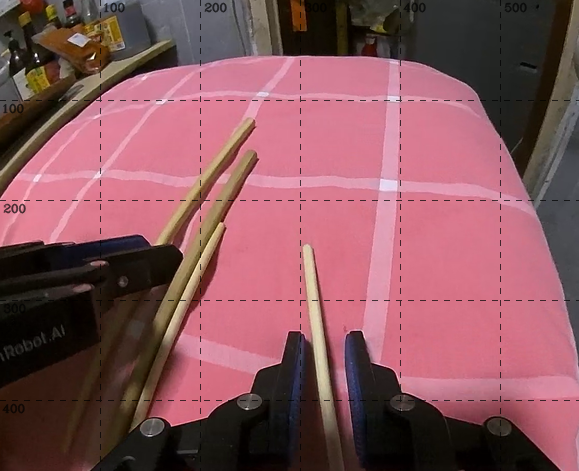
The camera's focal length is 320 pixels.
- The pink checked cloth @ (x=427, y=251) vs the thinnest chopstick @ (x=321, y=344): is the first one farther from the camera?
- Yes.
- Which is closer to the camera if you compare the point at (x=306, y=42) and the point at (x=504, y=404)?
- The point at (x=504, y=404).
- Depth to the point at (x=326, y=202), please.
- ~6.5 in.
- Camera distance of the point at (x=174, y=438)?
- ~2.5 in.
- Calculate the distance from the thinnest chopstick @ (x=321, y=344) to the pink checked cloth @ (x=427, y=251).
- ~2.6 in.
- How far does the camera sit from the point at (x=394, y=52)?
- ~53.0 in.
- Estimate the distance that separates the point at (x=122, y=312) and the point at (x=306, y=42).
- ~51.9 in.
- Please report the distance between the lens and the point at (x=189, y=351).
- ~4.9 in.
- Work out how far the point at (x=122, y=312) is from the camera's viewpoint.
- ~5.5 in.
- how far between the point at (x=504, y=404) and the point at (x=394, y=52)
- ~65.4 in.
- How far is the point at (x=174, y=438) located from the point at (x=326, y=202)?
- ~5.1 in.
